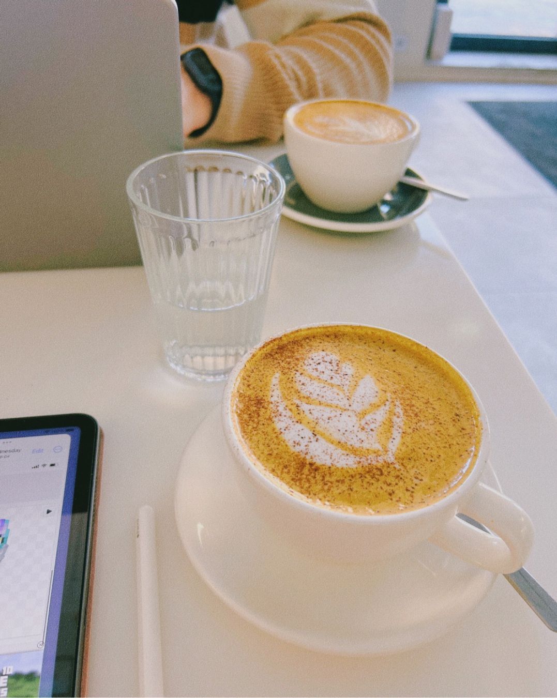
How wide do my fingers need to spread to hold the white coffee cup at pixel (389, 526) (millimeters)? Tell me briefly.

To grasp the white coffee cup at pixel (389, 526), the gripper must open about 96 millimeters.

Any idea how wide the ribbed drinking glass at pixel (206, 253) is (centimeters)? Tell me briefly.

The width across the ribbed drinking glass at pixel (206, 253) works out to 7.4 centimeters.

